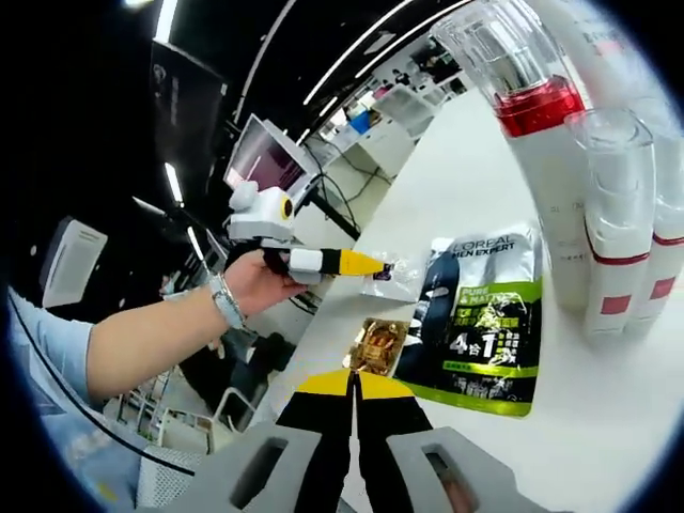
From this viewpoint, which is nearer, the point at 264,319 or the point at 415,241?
the point at 415,241

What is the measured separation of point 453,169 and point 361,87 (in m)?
5.278

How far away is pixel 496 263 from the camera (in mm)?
164

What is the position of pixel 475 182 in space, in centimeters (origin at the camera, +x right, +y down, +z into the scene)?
(16.0, -11.5, 26.0)

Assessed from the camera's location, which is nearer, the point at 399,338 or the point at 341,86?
the point at 399,338

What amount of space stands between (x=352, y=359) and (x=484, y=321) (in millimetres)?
142

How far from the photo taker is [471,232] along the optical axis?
21.3cm

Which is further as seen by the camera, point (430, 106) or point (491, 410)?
point (430, 106)

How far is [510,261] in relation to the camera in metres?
0.154

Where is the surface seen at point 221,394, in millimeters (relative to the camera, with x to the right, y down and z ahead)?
(-800, 759, 1007)

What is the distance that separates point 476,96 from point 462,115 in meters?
0.186

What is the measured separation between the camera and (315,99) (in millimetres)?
3862

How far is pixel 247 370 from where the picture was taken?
3.327ft

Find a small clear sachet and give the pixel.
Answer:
(393, 276)

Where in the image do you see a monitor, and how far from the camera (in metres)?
(267, 160), 0.538 metres

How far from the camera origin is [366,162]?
3.168m

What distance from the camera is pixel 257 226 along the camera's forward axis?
0.732 ft

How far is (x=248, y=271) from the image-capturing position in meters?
0.237

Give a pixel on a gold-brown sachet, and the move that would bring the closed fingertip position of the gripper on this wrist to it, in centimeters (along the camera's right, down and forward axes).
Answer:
[376,344], offset (0.9, 2.2, 8.9)
